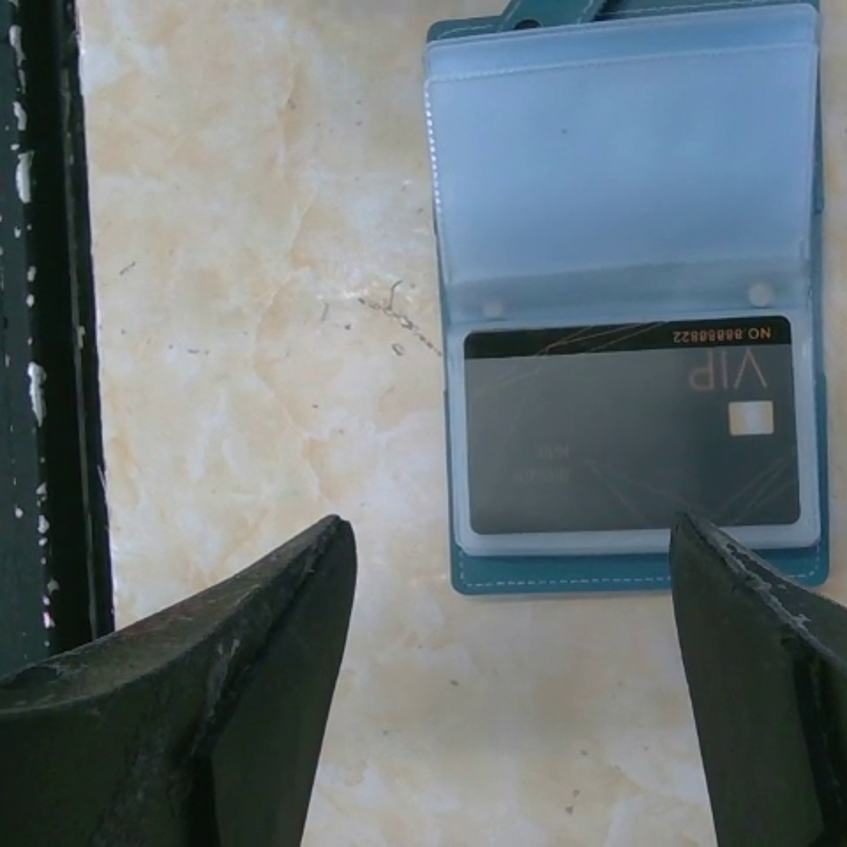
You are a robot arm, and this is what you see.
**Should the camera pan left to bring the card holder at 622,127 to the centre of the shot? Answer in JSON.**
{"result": "no"}

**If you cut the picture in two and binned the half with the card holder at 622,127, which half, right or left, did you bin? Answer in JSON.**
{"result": "right"}

